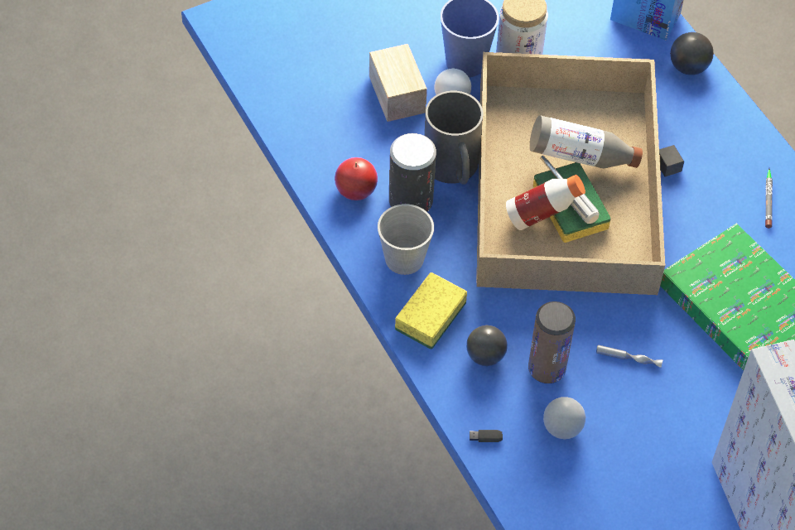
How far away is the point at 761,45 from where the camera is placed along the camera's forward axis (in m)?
3.94

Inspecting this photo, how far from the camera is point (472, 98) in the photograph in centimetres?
259.6

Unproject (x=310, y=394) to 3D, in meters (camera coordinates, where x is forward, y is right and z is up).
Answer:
(3.413, -0.168, -0.249)

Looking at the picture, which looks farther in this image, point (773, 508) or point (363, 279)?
point (363, 279)

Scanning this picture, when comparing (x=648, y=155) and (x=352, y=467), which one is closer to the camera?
(x=648, y=155)

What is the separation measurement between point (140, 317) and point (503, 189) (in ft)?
3.64

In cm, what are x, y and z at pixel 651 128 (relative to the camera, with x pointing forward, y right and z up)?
(265.1, 37.9, 20.3)

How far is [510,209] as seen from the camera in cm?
256.8

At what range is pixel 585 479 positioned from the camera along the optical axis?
2373 millimetres

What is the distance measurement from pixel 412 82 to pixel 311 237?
0.98 metres

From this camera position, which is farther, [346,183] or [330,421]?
[330,421]

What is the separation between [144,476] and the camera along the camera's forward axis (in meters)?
3.31

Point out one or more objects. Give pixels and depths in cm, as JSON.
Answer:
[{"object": "ball", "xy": [564, 417], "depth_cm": 236.5}, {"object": "cup", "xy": [405, 237], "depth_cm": 257.2}]

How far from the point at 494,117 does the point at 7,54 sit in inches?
61.23

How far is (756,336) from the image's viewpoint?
246.5 cm

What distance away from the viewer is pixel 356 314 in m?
3.52

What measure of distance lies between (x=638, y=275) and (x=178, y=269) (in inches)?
52.03

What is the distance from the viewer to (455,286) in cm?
251.0
